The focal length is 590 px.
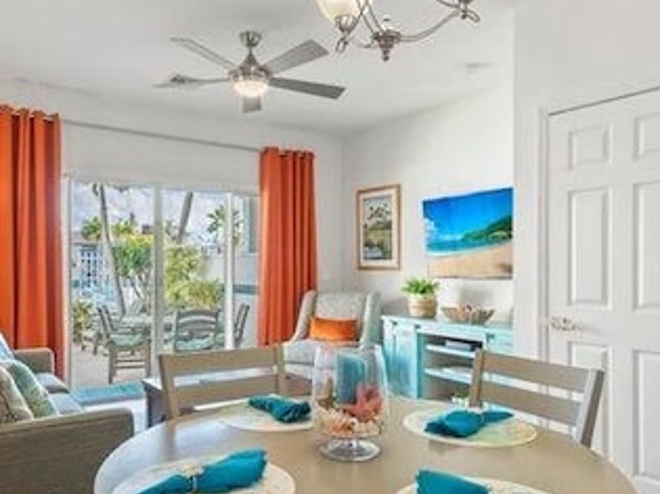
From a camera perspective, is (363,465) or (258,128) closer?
(363,465)

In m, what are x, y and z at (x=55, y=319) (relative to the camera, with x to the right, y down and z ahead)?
(-2.09, 0.55, 4.41)

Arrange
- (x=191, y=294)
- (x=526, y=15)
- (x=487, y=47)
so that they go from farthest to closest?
1. (x=191, y=294)
2. (x=487, y=47)
3. (x=526, y=15)

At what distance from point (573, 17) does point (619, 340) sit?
154 centimetres

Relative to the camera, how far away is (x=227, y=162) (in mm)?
5492

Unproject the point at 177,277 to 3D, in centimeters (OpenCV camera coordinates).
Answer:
(-141, 28, 535)

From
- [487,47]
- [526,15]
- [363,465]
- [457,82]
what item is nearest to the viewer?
[363,465]

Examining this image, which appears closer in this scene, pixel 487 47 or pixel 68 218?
pixel 487 47

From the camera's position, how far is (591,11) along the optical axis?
2.80 m

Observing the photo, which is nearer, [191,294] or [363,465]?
[363,465]

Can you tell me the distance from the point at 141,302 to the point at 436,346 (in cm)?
258

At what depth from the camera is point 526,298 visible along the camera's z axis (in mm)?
3058

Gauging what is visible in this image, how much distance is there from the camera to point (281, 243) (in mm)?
5676

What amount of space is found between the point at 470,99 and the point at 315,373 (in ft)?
13.3

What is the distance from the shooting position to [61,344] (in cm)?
444

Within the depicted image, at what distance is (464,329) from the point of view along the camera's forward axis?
4298mm

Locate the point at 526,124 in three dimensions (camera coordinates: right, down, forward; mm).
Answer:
(1014, -630, 3076)

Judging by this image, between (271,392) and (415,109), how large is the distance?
3.82 meters

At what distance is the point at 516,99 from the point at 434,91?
5.37 ft

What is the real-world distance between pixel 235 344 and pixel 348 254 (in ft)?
4.85

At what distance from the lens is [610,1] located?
2735mm

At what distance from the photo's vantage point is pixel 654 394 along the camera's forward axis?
8.49 feet

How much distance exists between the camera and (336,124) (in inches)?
227
